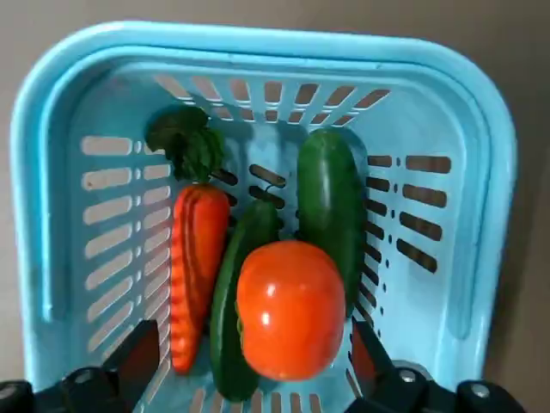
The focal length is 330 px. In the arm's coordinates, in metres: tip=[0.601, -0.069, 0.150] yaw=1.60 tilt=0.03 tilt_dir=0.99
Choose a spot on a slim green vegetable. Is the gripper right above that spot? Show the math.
Slim green vegetable: at (230, 330)
Going straight down, the gripper lands at: (259, 292)
Offset right in the image ≈ -0.025 m
Offset up in the image ≈ -0.053 m
Image right, in the arm's axes = (cos(yaw), sin(yaw)) = (cos(1.60), sin(1.60)) = (-0.029, 1.000)
Image up, in the arm's axes = (-sin(yaw), cos(yaw)) = (-1.000, -0.029)
Move = offset right * image right + offset up * image up = -0.025 * (-0.029, 1.000) + (-0.053) * (-1.000, -0.029) = (0.054, -0.023) m
New position = tip + move = (0.601, -0.069) + (0.054, -0.023) = (0.655, -0.092) m
Length of the move = sqrt(0.054^2 + (-0.023)^2) = 0.059 m
Lined up (within 0.02 m)? 0.059 >= 0.02, so no
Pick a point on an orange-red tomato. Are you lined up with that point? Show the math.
Orange-red tomato: at (292, 311)
Going straight down, the gripper lands at: (259, 292)
Offset right in the image ≈ 0.019 m
Offset up in the image ≈ -0.009 m
Image right, in the arm's axes = (cos(yaw), sin(yaw)) = (cos(1.60), sin(1.60)) = (-0.029, 1.000)
Image up, in the arm's axes = (-sin(yaw), cos(yaw)) = (-1.000, -0.029)
Move = offset right * image right + offset up * image up = 0.019 * (-0.029, 1.000) + (-0.009) * (-1.000, -0.029) = (0.008, 0.019) m
New position = tip + move = (0.601, -0.069) + (0.008, 0.019) = (0.609, -0.050) m
Length of the move = sqrt(0.008^2 + 0.019^2) = 0.021 m
Lined up (within 0.02 m)? 0.021 >= 0.02, so no
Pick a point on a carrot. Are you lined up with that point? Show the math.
Carrot: at (196, 268)
Going straight down, the gripper lands at: (259, 292)
Offset right in the image ≈ -0.050 m
Offset up in the image ≈ -0.004 m
Image right, in the arm's axes = (cos(yaw), sin(yaw)) = (cos(1.60), sin(1.60)) = (-0.029, 1.000)
Image up, in the arm's axes = (-sin(yaw), cos(yaw)) = (-1.000, -0.029)
Move = offset right * image right + offset up * image up = -0.050 * (-0.029, 1.000) + (-0.004) * (-1.000, -0.029) = (0.005, -0.050) m
New position = tip + move = (0.601, -0.069) + (0.005, -0.050) = (0.606, -0.119) m
Length of the move = sqrt(0.005^2 + (-0.050)^2) = 0.050 m
Lined up (within 0.02 m)? 0.050 >= 0.02, so no
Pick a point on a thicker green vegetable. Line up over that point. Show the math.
Thicker green vegetable: at (328, 194)
Going straight down, the gripper lands at: (259, 292)
Offset right in the image ≈ 0.050 m
Offset up in the image ≈ 0.053 m
Image right, in the arm's axes = (cos(yaw), sin(yaw)) = (cos(1.60), sin(1.60)) = (-0.029, 1.000)
Image up, in the arm's axes = (-sin(yaw), cos(yaw)) = (-1.000, -0.029)
Move = offset right * image right + offset up * image up = 0.050 * (-0.029, 1.000) + 0.053 * (-1.000, -0.029) = (-0.054, 0.048) m
New position = tip + move = (0.601, -0.069) + (-0.054, 0.048) = (0.547, -0.021) m
Length of the move = sqrt((-0.054)^2 + 0.048^2) = 0.072 m
Lined up to begin with (within 0.02 m)? 0.072 >= 0.02, so no
